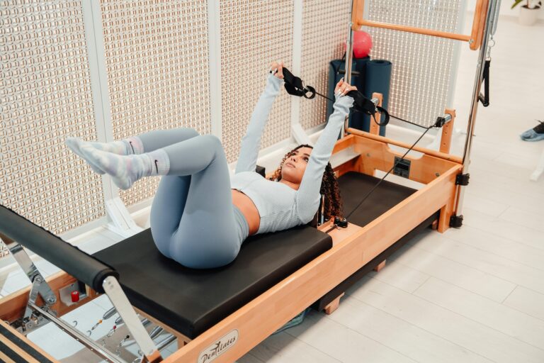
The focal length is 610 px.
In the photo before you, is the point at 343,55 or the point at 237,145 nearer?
the point at 237,145

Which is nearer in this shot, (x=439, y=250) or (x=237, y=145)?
(x=439, y=250)

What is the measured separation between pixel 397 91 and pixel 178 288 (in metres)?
3.24

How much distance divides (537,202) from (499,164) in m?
0.60

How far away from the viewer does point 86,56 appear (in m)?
3.01

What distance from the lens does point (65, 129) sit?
9.96 ft

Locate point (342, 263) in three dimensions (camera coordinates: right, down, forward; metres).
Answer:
(0.30, 0.35, 2.60)

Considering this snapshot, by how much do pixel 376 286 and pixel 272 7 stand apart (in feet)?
6.56

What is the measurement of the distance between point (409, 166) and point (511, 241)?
0.71m

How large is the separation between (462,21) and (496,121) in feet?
3.95

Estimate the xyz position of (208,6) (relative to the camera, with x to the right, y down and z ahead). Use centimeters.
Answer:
(-36, -100, 347)

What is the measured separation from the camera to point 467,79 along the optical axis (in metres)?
6.57

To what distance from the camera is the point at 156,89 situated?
338 cm

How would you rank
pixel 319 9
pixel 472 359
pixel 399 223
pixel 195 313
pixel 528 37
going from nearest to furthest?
pixel 195 313 → pixel 472 359 → pixel 399 223 → pixel 319 9 → pixel 528 37

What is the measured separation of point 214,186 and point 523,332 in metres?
1.51

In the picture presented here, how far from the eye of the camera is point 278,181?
9.27 ft

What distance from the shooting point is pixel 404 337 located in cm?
258

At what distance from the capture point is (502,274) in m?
3.07

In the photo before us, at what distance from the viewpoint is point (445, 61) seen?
180 inches

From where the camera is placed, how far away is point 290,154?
279 cm

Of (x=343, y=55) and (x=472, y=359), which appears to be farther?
(x=343, y=55)

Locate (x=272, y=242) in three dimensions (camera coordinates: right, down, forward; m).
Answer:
(0.00, 0.25, 2.50)

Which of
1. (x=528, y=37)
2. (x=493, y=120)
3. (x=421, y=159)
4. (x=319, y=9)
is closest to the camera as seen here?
(x=421, y=159)
